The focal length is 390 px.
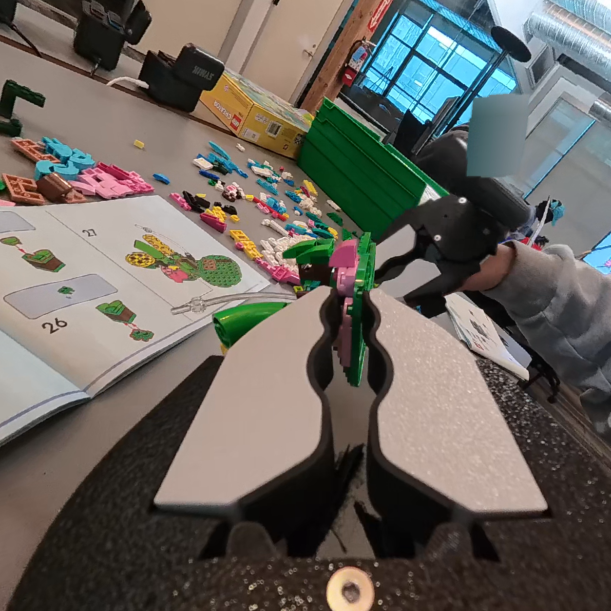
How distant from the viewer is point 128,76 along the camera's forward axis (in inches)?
23.33

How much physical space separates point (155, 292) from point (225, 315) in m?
0.128

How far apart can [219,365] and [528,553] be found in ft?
0.231

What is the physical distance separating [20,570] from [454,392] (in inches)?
5.64

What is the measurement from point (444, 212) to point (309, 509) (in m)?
0.337

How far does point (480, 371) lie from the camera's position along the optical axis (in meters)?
0.087

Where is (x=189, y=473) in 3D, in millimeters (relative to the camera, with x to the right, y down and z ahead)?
(-20, 29, 69)

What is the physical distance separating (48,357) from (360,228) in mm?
574

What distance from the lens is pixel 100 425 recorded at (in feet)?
0.582

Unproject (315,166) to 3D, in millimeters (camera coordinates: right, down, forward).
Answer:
(25, -261, 758)

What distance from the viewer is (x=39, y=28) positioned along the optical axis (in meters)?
0.535

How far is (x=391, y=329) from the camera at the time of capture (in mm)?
103

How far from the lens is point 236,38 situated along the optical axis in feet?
13.877

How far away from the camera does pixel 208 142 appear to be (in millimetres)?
574

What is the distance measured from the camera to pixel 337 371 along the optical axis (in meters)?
0.310

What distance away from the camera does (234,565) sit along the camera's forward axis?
52 millimetres

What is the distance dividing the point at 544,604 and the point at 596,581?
0.012 m

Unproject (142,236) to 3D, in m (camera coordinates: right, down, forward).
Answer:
(-0.117, -0.049, 0.304)
